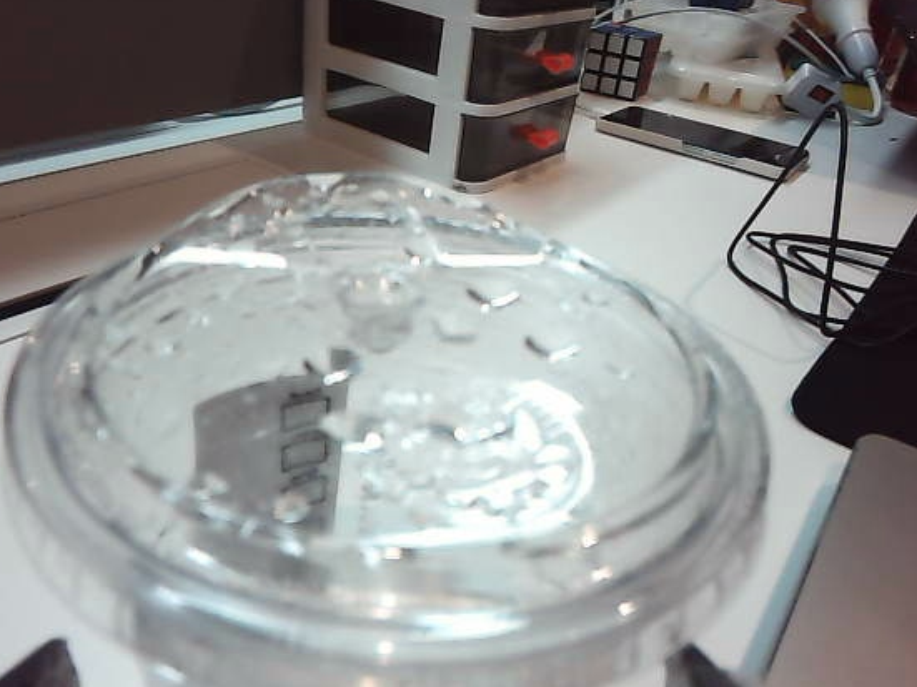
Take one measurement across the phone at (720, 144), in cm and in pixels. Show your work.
True size ≈ 16.3 cm
Endpoints: (611, 114), (805, 169)
Size in the image = √((805 - 611)² + (169 - 114)²) = 202 px
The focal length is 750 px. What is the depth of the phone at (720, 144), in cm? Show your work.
Distance from the camera = focal length · true size / size in the image = 750 · 16.3 / 202 = 60.5 cm
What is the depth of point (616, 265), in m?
0.426
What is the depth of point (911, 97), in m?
0.850
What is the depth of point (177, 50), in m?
0.467
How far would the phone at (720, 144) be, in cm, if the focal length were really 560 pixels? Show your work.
Distance from the camera = focal length · true size / size in the image = 560 · 16.3 / 202 = 45.2 cm
